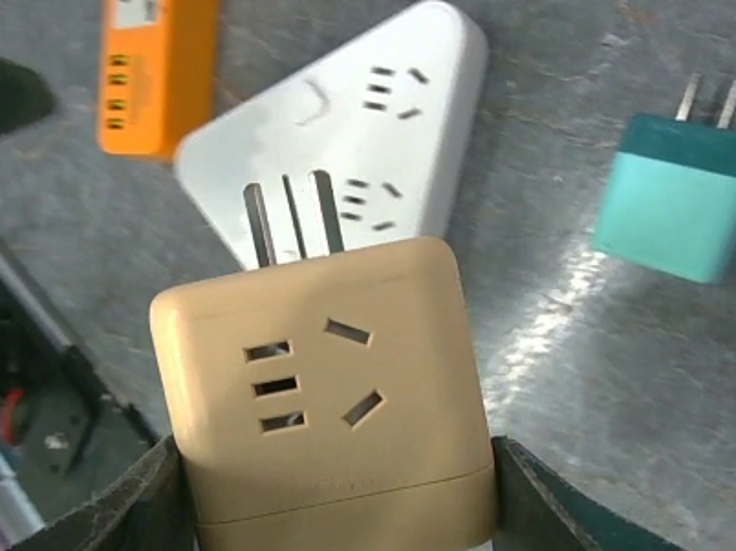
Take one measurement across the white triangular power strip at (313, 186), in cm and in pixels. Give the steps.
Physical span ≈ 12.0 cm
Endpoints: (222, 239), (481, 89)
Span in the image = sqrt((481 - 222)^2 + (239 - 89)^2) = 299 px
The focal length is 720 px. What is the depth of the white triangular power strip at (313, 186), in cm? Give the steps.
Distance = focal length * physical span / span in the image = 720 * 12.0 / 299 = 28.9 cm
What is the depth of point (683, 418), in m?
0.244
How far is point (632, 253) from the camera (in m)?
0.226
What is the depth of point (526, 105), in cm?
26.9
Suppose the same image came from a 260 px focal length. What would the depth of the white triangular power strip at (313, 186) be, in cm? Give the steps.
Distance = focal length * physical span / span in the image = 260 * 12.0 / 299 = 10.4 cm
